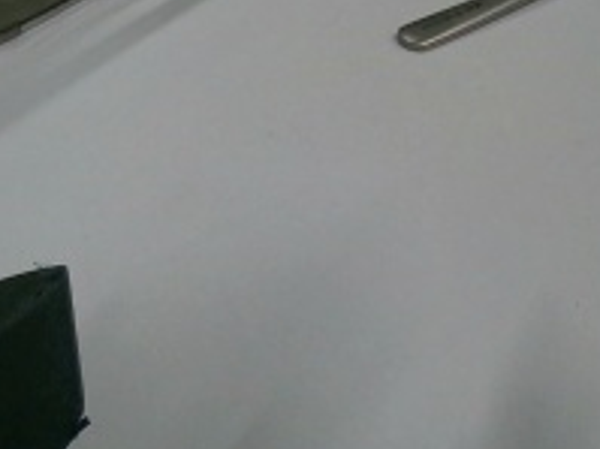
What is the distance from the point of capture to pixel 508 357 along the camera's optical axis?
0.475 ft

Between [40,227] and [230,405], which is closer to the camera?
[230,405]

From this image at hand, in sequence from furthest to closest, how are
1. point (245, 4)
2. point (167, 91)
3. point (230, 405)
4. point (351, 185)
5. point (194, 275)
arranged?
point (245, 4), point (167, 91), point (351, 185), point (194, 275), point (230, 405)

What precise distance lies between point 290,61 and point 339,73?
1.6cm

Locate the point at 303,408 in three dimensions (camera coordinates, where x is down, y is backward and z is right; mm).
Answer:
(38, -134, 1)

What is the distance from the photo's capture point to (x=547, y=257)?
0.541ft

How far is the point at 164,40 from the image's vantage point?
0.218 meters

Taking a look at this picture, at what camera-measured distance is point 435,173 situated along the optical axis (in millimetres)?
184

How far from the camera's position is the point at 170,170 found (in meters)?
0.178

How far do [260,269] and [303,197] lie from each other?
1.04 inches

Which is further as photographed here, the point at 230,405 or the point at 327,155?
the point at 327,155

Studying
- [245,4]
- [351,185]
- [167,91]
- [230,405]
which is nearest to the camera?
[230,405]

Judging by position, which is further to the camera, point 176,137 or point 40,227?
point 176,137

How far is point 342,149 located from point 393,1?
0.284 ft

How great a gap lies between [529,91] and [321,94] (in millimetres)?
69

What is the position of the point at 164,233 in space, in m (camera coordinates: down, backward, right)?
(0.002, -0.163, -0.033)

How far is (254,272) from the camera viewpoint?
0.157 metres

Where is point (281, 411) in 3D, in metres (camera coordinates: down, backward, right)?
(0.038, -0.133, -0.004)

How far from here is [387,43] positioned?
22.5 centimetres

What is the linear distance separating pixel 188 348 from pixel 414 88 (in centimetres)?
11.4

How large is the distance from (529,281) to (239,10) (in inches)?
5.47

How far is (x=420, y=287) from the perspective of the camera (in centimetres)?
15.6

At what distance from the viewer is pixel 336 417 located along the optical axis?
0.437 feet
